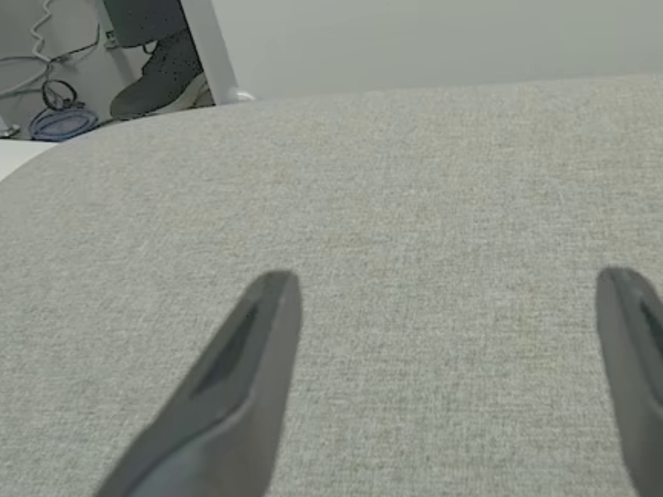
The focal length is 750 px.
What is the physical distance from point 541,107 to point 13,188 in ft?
0.975

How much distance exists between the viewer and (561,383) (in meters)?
0.222

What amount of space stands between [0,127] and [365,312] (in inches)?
51.36

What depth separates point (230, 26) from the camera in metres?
0.703

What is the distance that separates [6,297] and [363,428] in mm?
187

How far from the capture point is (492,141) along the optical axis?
1.136 feet

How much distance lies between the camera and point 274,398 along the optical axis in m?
0.091

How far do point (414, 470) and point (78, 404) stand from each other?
0.124 metres

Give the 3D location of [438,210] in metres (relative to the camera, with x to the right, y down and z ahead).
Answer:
(0.045, -0.016, 0.305)

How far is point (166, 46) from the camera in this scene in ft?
4.472

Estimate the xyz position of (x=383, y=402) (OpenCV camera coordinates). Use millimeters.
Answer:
(17, 49, 234)

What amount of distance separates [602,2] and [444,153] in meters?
0.339

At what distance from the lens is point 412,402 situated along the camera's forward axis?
0.757ft

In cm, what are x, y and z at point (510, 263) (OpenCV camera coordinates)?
(6.6, 0.6, 26.9)

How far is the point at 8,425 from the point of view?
0.270 meters

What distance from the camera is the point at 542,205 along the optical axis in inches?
11.47

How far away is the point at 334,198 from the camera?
1.090ft

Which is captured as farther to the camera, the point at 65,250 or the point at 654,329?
the point at 65,250

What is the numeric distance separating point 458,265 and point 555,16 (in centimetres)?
41.7
